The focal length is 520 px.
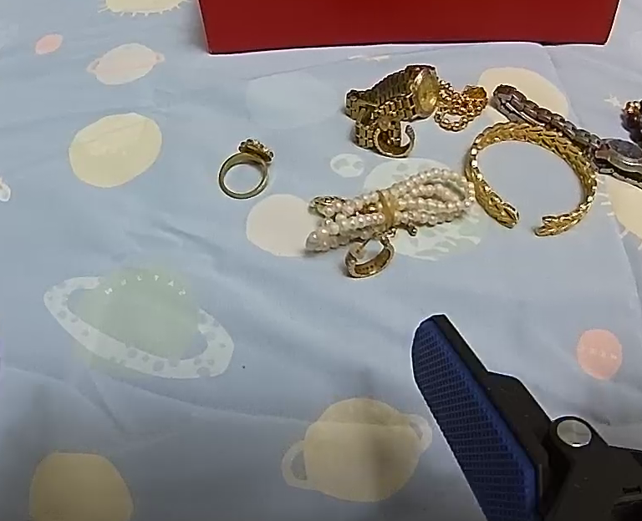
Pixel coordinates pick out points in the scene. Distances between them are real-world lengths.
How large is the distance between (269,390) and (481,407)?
84mm

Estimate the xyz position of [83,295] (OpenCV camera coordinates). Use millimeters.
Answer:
(-86, 15, 176)

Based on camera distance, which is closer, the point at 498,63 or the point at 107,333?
the point at 107,333

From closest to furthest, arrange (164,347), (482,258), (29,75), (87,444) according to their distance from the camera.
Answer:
(87,444) < (164,347) < (482,258) < (29,75)

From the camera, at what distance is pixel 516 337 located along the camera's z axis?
17.1 cm

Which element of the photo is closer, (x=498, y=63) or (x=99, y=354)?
(x=99, y=354)

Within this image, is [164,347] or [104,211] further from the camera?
[104,211]

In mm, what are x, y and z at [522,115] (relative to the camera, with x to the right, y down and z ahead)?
(97, -63, 224)

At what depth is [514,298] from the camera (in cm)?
17.9

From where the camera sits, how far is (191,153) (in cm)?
21.5

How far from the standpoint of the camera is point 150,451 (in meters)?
0.147

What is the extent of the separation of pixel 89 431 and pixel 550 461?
13.4 centimetres

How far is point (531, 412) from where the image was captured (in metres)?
0.087

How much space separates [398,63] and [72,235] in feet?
0.578

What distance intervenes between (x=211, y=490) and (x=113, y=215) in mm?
116

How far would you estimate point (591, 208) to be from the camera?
0.201 meters

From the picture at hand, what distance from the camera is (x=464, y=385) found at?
0.321 feet

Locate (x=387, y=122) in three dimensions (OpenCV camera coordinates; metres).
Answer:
(0.029, -0.057, 0.213)

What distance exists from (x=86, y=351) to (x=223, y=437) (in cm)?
5.7

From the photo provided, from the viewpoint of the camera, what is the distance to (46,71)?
25.1 cm

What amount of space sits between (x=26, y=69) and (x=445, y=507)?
30.2cm

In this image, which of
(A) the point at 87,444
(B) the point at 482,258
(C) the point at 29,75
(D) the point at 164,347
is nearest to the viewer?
(A) the point at 87,444

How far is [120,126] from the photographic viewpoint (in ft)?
0.737
